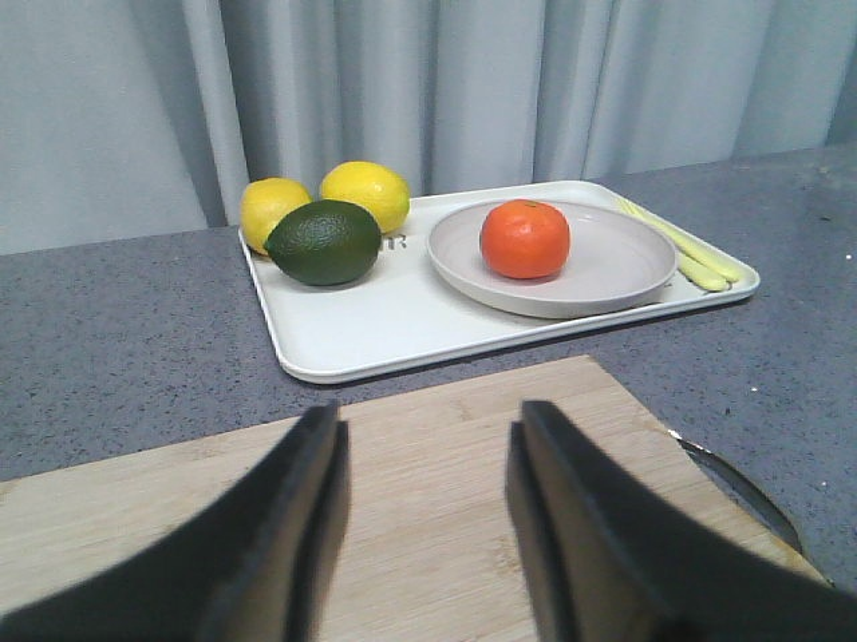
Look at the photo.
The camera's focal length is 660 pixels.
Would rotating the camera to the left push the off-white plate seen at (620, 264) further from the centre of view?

Yes

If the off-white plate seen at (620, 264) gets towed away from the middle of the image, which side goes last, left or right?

Left

